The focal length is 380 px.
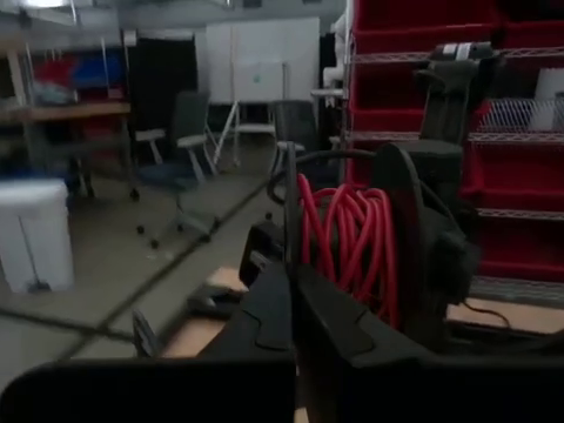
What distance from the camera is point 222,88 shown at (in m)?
4.77

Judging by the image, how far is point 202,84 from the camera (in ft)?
15.79

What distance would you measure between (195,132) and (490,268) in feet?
6.96

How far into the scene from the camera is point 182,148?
2736mm

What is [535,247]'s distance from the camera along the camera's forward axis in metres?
1.81

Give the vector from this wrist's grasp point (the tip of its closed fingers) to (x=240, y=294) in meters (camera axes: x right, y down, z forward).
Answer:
(-0.078, 0.126, 0.555)

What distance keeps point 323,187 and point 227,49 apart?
2.61 meters

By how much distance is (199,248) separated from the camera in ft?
9.17

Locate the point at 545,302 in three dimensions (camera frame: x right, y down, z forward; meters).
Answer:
(1.128, 0.391, 1.675)

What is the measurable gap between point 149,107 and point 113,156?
654 mm

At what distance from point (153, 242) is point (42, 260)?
81.1 centimetres

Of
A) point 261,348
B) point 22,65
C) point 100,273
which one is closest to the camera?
point 261,348

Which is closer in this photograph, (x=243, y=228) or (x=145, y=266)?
(x=145, y=266)

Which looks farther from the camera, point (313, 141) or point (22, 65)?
point (22, 65)

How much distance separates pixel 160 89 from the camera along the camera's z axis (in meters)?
3.83

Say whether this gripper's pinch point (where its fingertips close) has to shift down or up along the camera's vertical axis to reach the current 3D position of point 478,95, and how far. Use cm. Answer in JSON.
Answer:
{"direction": "up", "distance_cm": 14.8}

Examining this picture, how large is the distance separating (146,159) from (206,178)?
2.651ft

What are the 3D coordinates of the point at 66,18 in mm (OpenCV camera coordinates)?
(-2978, -2670, 5062)

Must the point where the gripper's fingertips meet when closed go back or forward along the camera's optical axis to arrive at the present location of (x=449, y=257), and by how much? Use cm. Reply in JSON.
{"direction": "forward", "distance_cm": 10.3}

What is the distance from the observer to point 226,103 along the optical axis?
190.46 inches

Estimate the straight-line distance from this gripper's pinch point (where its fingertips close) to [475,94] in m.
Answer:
0.40

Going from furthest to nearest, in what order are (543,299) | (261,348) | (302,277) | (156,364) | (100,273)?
(100,273) > (543,299) > (302,277) > (261,348) > (156,364)

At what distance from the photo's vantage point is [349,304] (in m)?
0.08

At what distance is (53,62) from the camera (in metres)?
4.34

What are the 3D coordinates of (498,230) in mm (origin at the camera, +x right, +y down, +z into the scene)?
(1018, 92, 1836)

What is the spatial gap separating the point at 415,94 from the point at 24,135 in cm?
303.1

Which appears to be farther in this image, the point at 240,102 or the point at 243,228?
the point at 240,102
